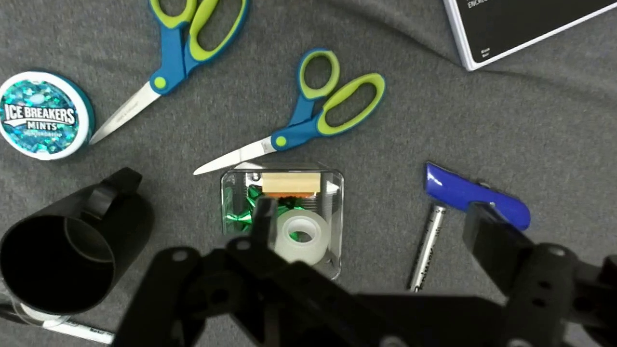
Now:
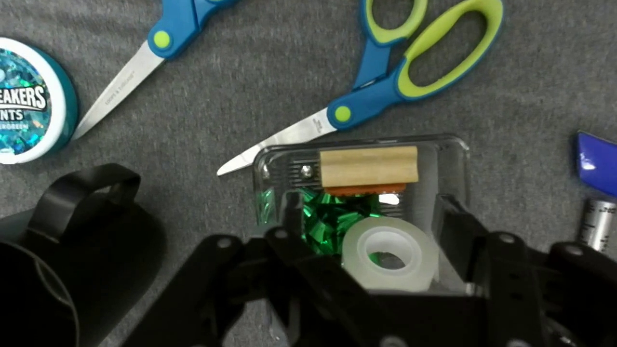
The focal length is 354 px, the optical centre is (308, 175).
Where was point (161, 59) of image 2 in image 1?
[158, 95]
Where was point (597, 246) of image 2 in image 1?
[434, 234]
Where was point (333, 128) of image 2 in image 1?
[274, 149]
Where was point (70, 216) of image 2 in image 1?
[109, 205]
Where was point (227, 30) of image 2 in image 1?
[205, 78]
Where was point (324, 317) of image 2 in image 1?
on the gripper
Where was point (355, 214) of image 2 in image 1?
[283, 207]
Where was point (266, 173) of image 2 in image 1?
[228, 179]
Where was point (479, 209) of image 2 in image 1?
[366, 206]
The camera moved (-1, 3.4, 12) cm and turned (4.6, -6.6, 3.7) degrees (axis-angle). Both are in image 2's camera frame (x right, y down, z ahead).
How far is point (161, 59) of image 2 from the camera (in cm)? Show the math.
Match in image 1: (158, 95)
Lens distortion: small
Without the rotation = (158, 95) rotated by (-4.6, 6.6, -3.7) degrees = (202, 135)
Parallax in y = 135 - 59 = 76 px
Pixels from centre = 135 - 175 = -40 px
Depth = (focal length × move down - pixels from centre × move ahead) / parallax = (354 × 3.4 - (-40) × 12) / 76 = (1203.6 - (-480)) / 76 = 1683.6 / 76 = 22.2 cm
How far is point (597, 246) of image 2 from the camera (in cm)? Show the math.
Match in image 1: (434, 234)
Lens distortion: small
Without the rotation = (434, 234) rotated by (-4.6, 6.6, -3.7) degrees = (490, 257)
Parallax in x = 490 - 597 = -107 px
Pixels from centre = 490 - 308 = 182 px
Depth = (focal length × move right - pixels from centre × move ahead) / parallax = (354 × (-1) - 182 × 12) / (-107) = (-354 - 2184) / (-107) = -2538 / (-107) = 23.7 cm
